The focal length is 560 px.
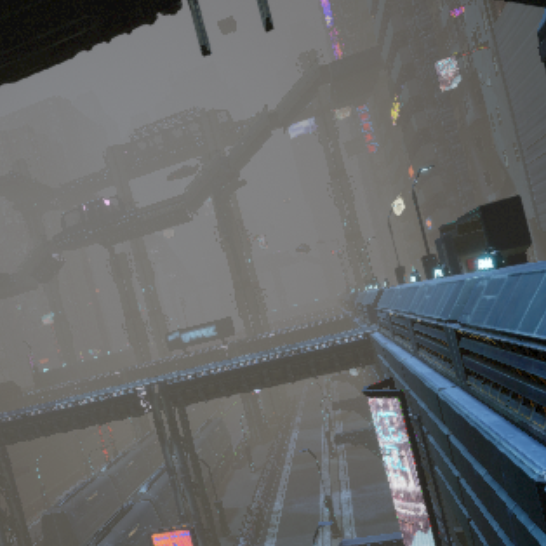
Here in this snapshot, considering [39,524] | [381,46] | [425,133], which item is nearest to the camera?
[39,524]

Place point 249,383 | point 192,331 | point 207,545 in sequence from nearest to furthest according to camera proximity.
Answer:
point 249,383 → point 207,545 → point 192,331

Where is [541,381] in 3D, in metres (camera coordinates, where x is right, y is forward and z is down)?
(3.44, 7.91, 1.50)

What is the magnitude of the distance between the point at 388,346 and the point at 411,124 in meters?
39.7

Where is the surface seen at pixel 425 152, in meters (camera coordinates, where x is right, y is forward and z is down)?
(13.14, 55.75, -10.47)

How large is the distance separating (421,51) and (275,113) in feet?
58.2

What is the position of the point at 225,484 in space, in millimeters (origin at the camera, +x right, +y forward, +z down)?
(-4544, 49283, 19632)

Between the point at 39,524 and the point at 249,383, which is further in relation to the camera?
the point at 39,524

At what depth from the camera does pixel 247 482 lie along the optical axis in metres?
48.5

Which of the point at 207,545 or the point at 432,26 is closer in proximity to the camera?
the point at 207,545

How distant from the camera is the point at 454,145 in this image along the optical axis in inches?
1970

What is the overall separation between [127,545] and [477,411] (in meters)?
25.6

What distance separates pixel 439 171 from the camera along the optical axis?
5605cm

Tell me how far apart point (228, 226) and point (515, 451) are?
6392 centimetres

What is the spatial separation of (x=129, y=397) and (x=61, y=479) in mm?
42579

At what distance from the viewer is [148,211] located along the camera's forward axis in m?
67.9

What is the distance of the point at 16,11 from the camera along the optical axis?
9.02 metres

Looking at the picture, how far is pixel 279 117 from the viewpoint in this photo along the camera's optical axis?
219 feet

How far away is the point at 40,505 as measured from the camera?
55.1 meters

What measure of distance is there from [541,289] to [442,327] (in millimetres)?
5090

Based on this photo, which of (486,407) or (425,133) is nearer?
(486,407)

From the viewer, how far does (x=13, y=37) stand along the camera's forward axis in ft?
31.6

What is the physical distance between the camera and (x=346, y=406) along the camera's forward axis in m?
50.9
